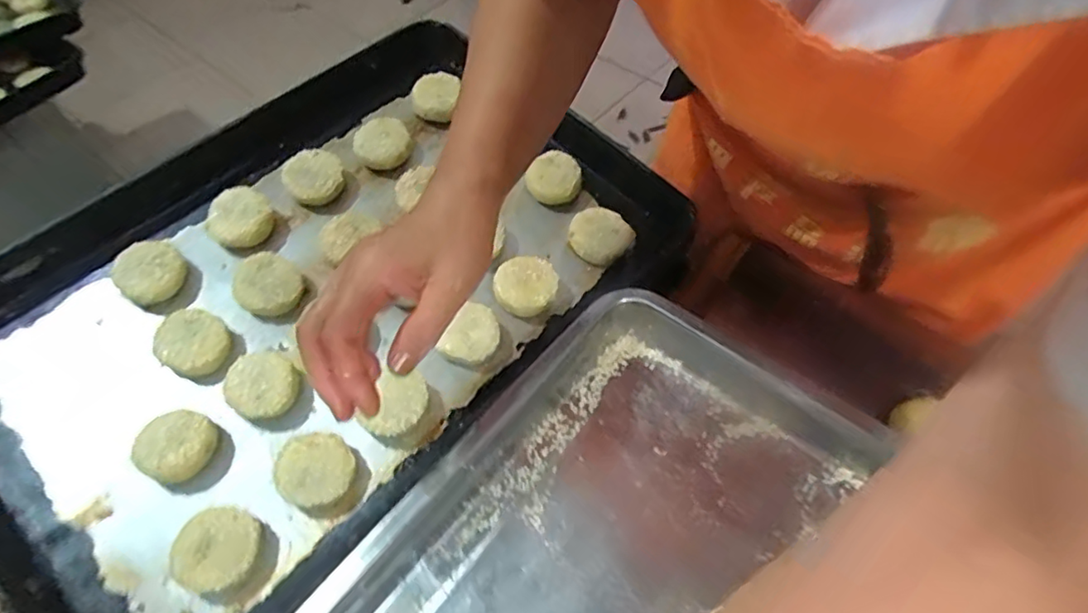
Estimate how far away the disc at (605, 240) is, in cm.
59.5
